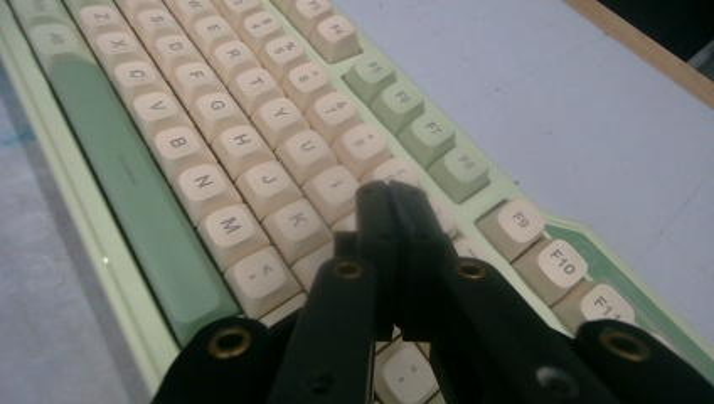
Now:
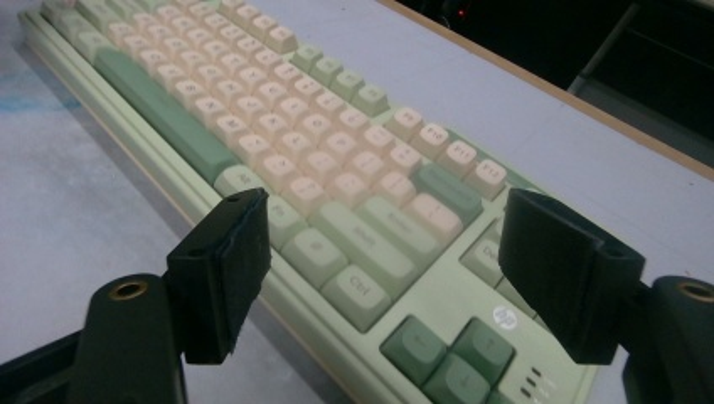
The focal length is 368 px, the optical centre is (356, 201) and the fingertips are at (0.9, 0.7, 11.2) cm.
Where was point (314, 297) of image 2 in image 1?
out of view
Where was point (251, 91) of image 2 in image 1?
[274, 149]
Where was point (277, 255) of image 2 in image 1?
out of view
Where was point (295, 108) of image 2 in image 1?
[337, 187]
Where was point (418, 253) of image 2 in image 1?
out of view
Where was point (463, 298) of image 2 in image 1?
out of view
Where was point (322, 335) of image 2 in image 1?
out of view
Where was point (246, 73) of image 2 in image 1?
[271, 109]
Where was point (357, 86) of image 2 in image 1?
[443, 147]
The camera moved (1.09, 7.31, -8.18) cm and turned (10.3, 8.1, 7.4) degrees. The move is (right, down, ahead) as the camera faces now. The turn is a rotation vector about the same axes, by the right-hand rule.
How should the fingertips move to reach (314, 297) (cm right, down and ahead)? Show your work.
Same point in image 1: out of view, so can't triangulate
Depth by eye ≈ 13.9 cm
Right of the camera = (x - centre x) · depth / focal length = (314 - 356) · 13.9 / 368 = -1.6 cm
Down from the camera = (y - centre y) · depth / focal length = (297 - 201) · 13.9 / 368 = 3.6 cm
Offset = (right, down, depth) - fingertips = (-1.6, 3.6, 13.9) - (0.9, 0.7, 11.2) = (-2.5, 2.9, 2.7) cm
Between the fingers? no
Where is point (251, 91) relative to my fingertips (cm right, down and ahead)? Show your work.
Same point in image 1: (274, 149)
Lens distortion: small
With the camera's turn undone = (274, 149) rotated by (-10.3, -8.1, -7.4) degrees = (216, 229)
Shift in y = 229 - 91 = 138 px
Pixels from centre = 229 - 201 = 28 px
Depth = (focal length · move down - pixels from centre · move ahead) / shift = (368 · 7.31 - 28 · (-8.18)) / 138 = (2690.08 - (-229.04)) / 138 = 2919.12 / 138 = 21.2 cm
Right of the camera = (x - centre x) · depth / focal length = (251 - 356) · 21.2 / 368 = -6.0 cm
Down from the camera = (y - centre y) · depth / focal length = (91 - 201) · 21.2 / 368 = -6.3 cm
Offset = (right, down, depth) - fingertips = (-6.0, -6.3, 21.2) - (0.9, 0.7, 11.2) = (-6.9, -7.0, 10.0) cm
Between the fingers? no
